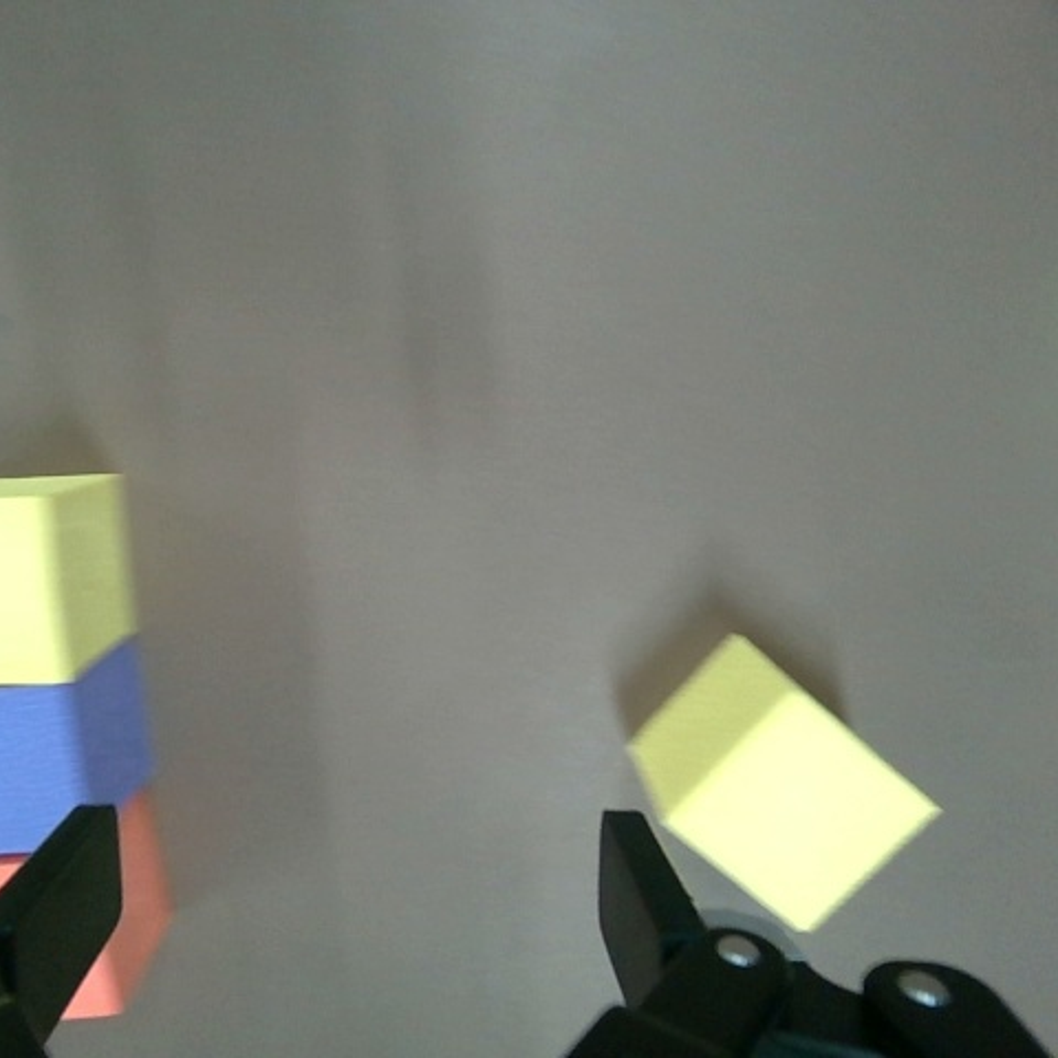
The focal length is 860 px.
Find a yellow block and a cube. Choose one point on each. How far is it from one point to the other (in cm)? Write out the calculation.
Yellow block: at (765, 783), depth ≈ 26.8 cm
Cube: at (1, 761), depth ≈ 27.8 cm
Offset in the image plane ≈ 24.6 cm
Depth offset = 27.8 - 26.8 = 1.0 cm
Distance = √(offset in the image plane² + depth offset²) = √(24.6² + 1.0²) = 24.6 cm
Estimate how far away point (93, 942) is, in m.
0.140
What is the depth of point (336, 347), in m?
0.309
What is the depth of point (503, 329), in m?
0.305
